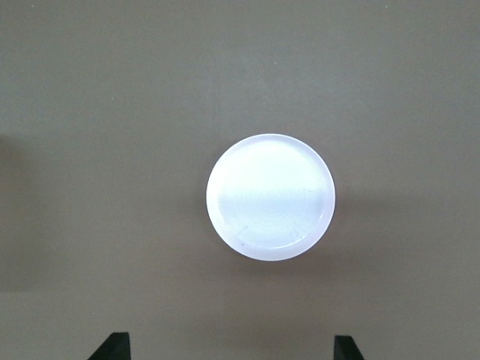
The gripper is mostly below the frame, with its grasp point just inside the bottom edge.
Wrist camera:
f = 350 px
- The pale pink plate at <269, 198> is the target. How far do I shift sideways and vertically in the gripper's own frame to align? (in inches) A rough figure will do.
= 1 to the right; 2 up
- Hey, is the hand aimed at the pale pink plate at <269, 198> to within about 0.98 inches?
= No
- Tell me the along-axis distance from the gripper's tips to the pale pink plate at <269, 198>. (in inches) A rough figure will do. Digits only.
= 14
